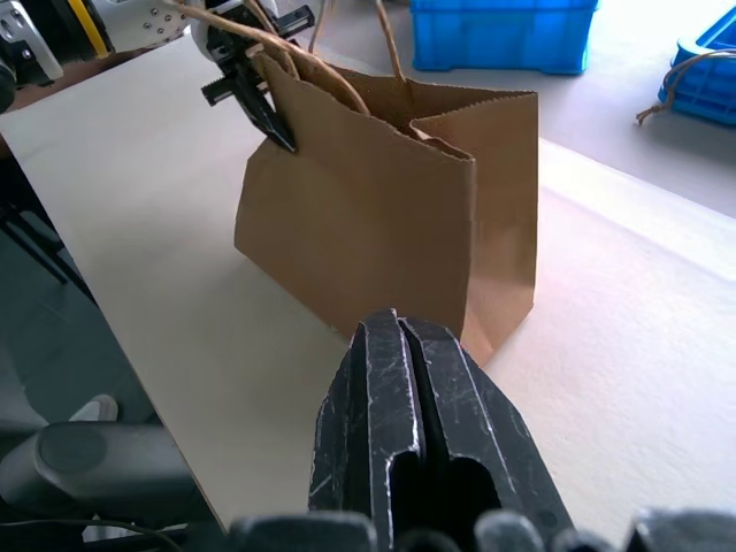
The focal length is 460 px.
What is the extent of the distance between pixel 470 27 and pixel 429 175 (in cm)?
36.8

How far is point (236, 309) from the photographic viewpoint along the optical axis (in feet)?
1.103

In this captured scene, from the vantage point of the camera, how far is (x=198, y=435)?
0.278m

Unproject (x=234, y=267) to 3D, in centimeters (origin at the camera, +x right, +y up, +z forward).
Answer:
(-10.3, 0.8, 36.6)

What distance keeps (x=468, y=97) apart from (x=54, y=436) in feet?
1.441

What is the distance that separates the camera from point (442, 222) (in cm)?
19.3

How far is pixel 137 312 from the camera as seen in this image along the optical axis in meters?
0.354

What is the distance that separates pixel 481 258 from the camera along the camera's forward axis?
0.218m

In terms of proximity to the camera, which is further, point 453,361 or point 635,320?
point 635,320

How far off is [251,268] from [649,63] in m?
0.443

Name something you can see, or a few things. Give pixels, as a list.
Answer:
- bag (378, 219)

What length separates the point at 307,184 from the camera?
275 millimetres

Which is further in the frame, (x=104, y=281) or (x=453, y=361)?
(x=104, y=281)

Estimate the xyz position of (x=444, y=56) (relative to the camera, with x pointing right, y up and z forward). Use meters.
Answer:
(0.092, 0.246, 0.501)

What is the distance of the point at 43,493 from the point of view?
378mm

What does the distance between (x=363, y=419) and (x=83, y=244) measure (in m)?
0.449

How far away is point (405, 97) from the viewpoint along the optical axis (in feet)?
0.716

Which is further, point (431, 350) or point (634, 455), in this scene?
point (634, 455)
